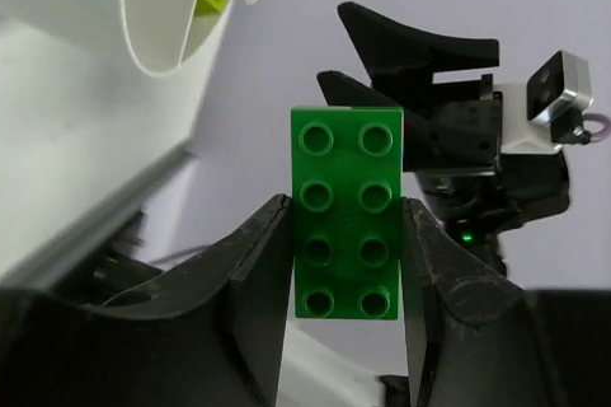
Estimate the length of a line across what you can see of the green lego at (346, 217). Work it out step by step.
True size ≈ 6.2 cm
Opposite edges: (346, 108), (346, 318)
Size in pixels = 318 − 108 = 210 px
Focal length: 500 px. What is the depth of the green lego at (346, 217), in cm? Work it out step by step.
Depth = focal length × true size ÷ size in pixels = 500 × 6.2 ÷ 210 = 14.8 cm
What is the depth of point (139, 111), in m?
0.475
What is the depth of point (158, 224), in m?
0.710
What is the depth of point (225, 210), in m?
0.804
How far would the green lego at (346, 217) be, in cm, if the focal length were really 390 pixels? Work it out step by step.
Depth = focal length × true size ÷ size in pixels = 390 × 6.2 ÷ 210 = 11.5 cm
